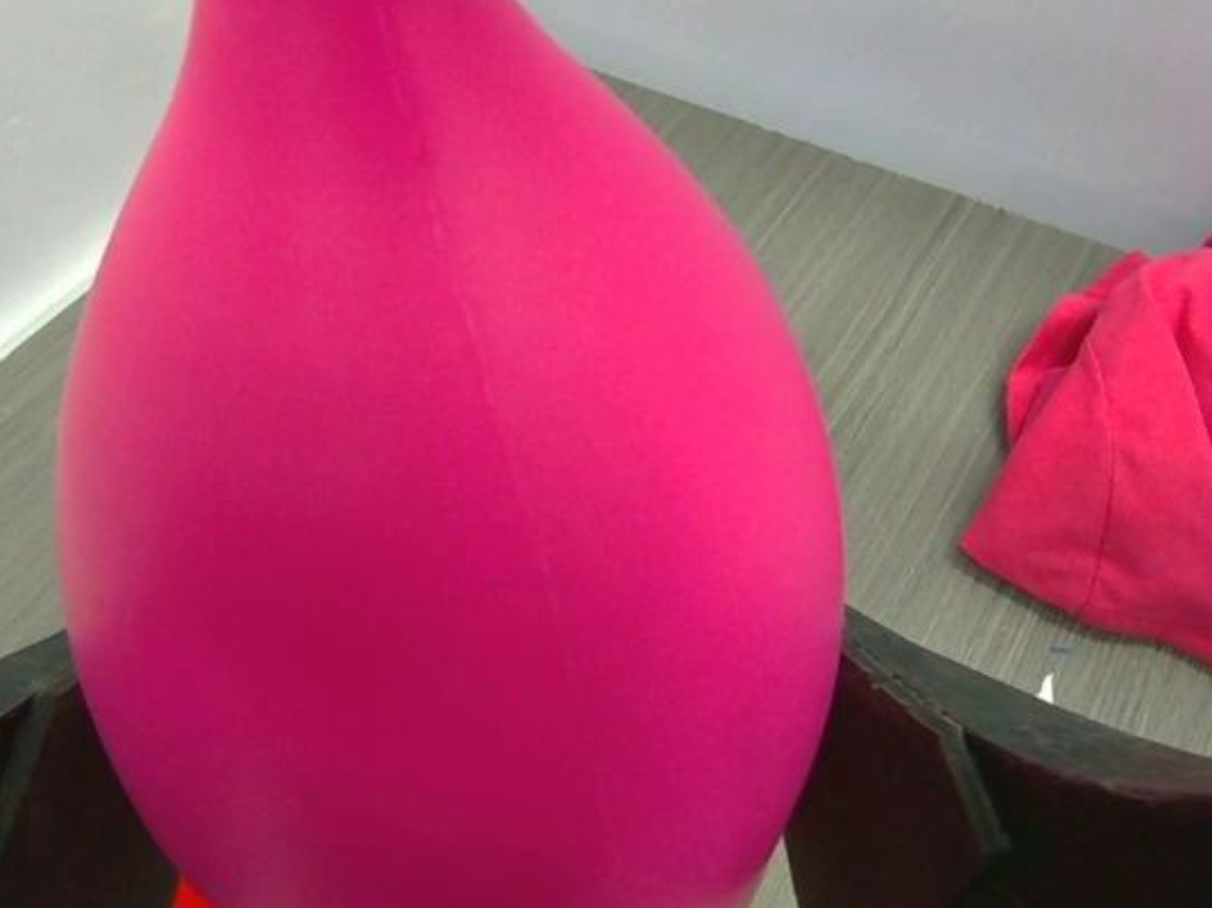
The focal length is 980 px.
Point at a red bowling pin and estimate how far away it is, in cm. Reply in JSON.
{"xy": [445, 485], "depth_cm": 6.8}
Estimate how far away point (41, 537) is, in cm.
49.0
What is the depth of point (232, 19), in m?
0.064
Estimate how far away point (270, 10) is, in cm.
6.2
